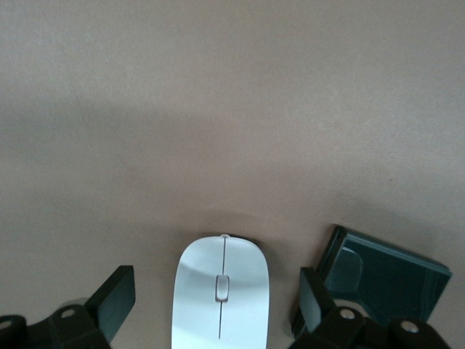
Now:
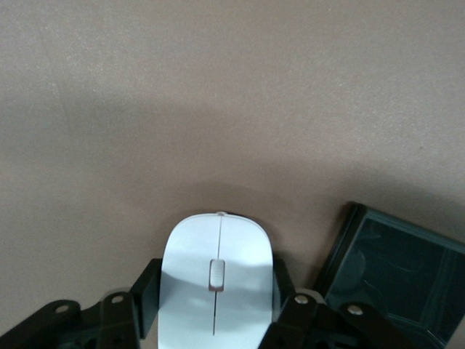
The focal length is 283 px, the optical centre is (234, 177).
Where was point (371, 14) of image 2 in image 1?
[348, 72]
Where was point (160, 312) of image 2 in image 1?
[173, 319]
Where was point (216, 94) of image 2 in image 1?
[221, 135]
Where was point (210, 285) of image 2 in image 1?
[216, 297]
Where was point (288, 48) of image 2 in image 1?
[280, 98]
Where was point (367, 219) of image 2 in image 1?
[347, 241]
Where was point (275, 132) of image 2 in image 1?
[270, 167]
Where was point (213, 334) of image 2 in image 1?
[218, 338]
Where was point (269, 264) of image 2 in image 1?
[266, 280]
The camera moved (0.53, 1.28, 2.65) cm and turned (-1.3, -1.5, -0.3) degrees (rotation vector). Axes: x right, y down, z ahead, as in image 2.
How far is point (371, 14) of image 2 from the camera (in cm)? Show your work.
Match in image 1: (348, 72)
Lens distortion: small
With the camera's turn undone = (348, 72) rotated by (1.3, 1.5, 0.3) degrees = (358, 64)
Shift in y = 64 - 14 = 50 px
Pixels from centre = 64 - 177 = -113 px
Depth = (focal length · move down - pixels from centre · move ahead) / shift = (283 · 1.28 - (-113) · 2.65) / 50 = (362.24 - (-299.45)) / 50 = 661.69 / 50 = 13.2 cm
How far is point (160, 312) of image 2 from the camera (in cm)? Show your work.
Match in image 1: (173, 319)
Lens distortion: small
With the camera's turn undone = (173, 319) rotated by (1.3, 1.5, 0.3) degrees = (181, 310)
Shift in x = 181 - 160 = 21 px
Pixels from centre = 181 - 234 = -53 px
Depth = (focal length · move right - pixels from centre · move ahead) / shift = (283 · 0.53 - (-53) · 2.65) / 21 = (149.99 - (-140.45)) / 21 = 290.44 / 21 = 13.8 cm
